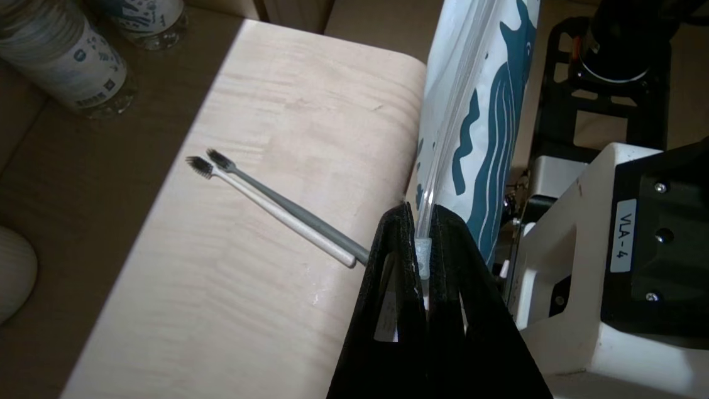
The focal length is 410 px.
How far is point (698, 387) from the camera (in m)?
0.20
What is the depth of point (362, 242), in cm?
35.3
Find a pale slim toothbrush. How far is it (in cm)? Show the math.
Pixel: (203, 168)
Edges: (187, 157), (354, 263)
Apparent span = √((354 − 187)² + (263 − 157)²) = 198 px
Physical span ≈ 17.7 cm
Depth = focal length × physical span ÷ apparent span = 410 × 17.7 ÷ 198 = 36.7 cm
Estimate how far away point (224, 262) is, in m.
0.35
